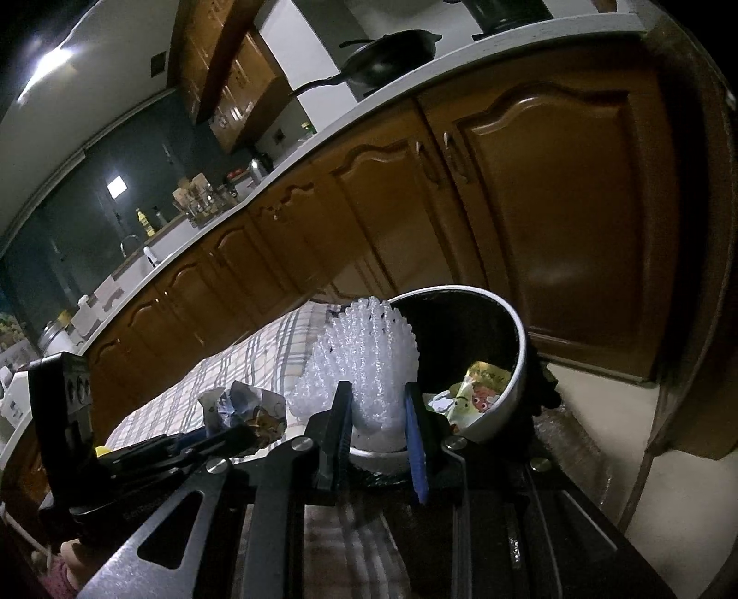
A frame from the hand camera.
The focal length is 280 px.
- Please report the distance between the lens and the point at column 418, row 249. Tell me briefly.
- Roughly 79 centimeters.
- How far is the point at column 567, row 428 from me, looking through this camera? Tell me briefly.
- 40 centimeters.
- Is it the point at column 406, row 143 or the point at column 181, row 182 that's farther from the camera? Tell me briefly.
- The point at column 181, row 182 is the more distant one.
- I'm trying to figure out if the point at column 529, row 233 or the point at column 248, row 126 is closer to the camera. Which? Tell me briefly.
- Should be the point at column 529, row 233.
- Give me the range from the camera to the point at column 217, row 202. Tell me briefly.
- Approximately 169 centimeters.
